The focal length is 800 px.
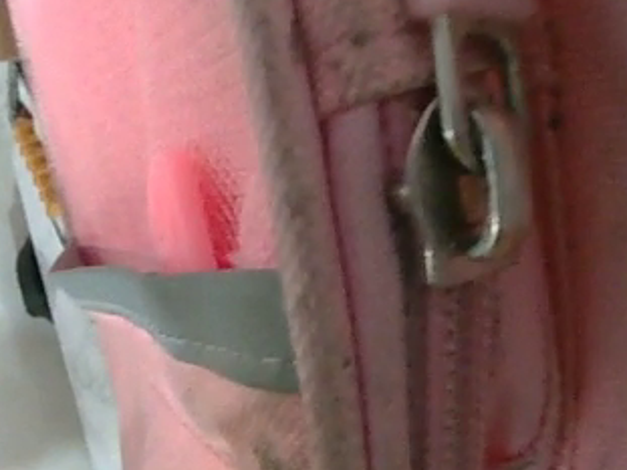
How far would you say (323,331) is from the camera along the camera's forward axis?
0.210 ft

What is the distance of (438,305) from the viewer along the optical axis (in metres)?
0.07

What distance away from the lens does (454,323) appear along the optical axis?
0.07 m

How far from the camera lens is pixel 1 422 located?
0.72 metres

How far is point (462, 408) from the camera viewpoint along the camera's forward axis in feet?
0.23

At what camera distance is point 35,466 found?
732 mm

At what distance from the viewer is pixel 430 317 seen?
0.220 feet

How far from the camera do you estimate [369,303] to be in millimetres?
65
